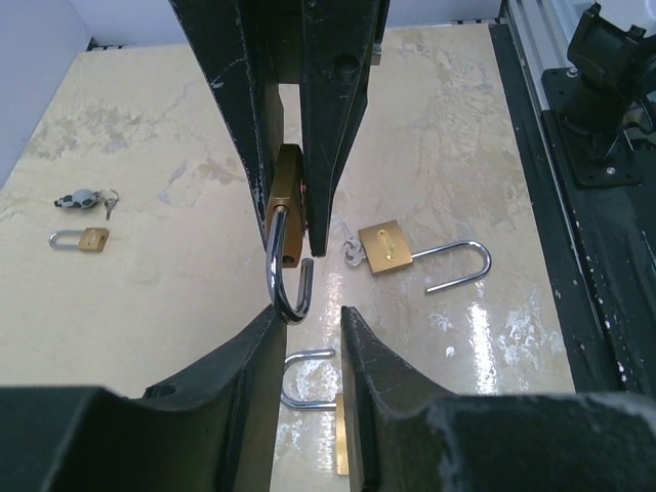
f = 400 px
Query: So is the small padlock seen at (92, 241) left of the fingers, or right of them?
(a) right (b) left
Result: b
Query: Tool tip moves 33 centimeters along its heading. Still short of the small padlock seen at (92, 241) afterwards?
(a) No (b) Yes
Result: a
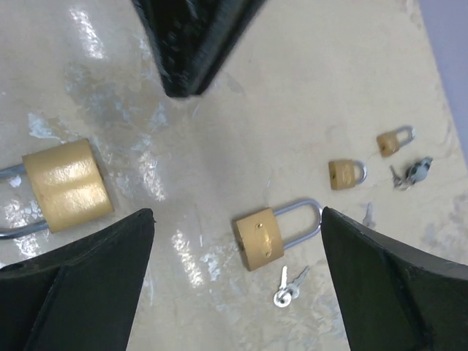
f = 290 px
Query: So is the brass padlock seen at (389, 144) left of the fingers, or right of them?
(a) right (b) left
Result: a
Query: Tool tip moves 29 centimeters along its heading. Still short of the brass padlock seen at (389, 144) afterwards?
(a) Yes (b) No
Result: b
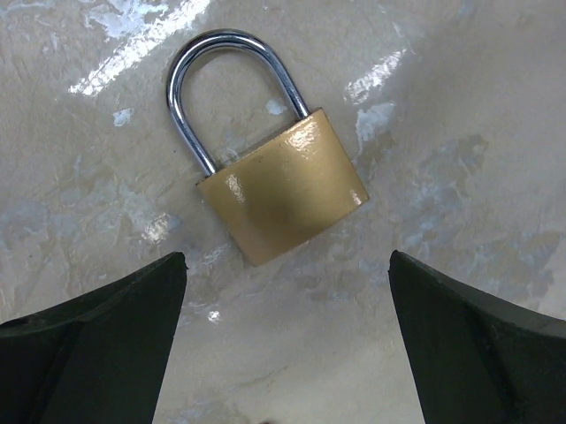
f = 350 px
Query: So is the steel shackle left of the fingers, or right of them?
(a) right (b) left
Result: b
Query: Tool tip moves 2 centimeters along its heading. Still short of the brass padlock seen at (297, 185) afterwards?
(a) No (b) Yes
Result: b
